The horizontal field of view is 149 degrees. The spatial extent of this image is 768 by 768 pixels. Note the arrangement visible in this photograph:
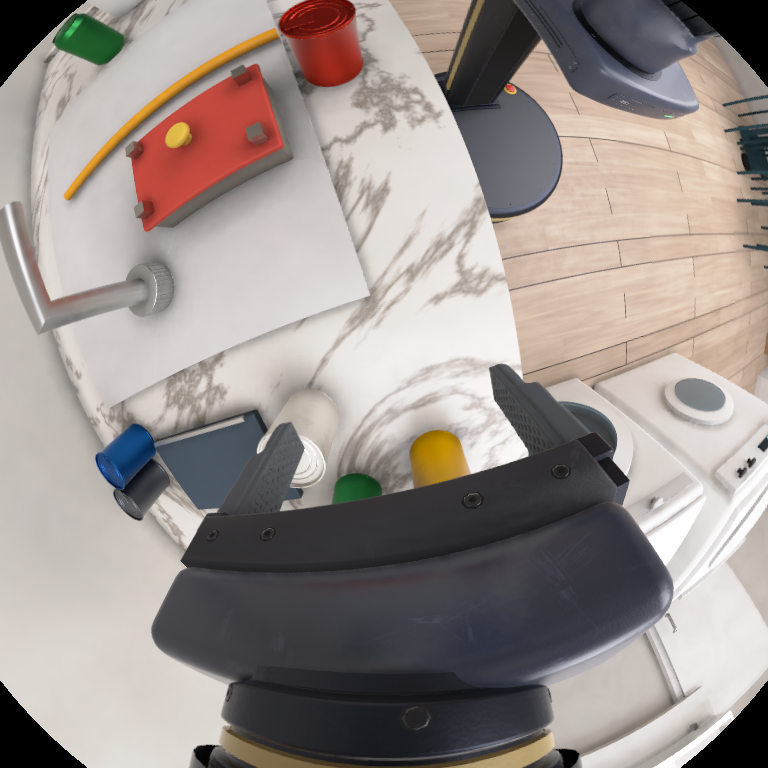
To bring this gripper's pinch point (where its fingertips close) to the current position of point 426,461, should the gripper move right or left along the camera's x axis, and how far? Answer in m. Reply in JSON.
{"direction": "right", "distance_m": 0.038}

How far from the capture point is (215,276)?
24.4cm

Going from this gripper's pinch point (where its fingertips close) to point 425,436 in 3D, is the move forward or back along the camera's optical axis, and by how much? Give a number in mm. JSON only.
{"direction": "forward", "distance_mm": 157}

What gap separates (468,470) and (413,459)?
0.202ft

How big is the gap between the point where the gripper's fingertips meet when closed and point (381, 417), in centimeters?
15.7

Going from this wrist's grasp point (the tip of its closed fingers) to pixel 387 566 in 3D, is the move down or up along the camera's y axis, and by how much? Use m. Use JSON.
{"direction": "down", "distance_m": 0.020}

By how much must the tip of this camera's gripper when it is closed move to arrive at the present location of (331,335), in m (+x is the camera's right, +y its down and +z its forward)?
(-0.054, -0.062, 0.122)

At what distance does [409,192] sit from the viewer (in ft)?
0.73

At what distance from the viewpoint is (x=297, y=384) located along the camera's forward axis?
11.70 inches

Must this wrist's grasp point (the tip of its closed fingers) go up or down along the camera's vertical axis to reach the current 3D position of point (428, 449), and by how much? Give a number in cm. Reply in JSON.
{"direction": "down", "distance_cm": 5.2}

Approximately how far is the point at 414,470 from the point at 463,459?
0.166ft

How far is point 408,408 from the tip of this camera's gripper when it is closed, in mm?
153

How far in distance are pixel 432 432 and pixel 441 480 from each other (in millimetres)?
79

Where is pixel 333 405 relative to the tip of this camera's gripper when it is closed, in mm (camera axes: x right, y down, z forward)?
(-56, 7, 142)

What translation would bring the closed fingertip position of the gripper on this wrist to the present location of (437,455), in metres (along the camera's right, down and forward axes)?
(0.048, 0.055, 0.119)

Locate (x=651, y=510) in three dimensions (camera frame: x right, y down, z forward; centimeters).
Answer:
(70.9, 33.5, 49.1)

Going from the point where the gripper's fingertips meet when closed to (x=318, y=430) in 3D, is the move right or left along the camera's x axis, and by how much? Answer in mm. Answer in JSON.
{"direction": "left", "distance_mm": 60}

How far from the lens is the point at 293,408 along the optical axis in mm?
258

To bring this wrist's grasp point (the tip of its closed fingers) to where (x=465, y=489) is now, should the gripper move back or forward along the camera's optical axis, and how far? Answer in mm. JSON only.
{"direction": "back", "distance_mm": 95}

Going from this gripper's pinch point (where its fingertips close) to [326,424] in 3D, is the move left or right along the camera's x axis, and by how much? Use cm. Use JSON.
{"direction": "left", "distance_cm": 5.6}
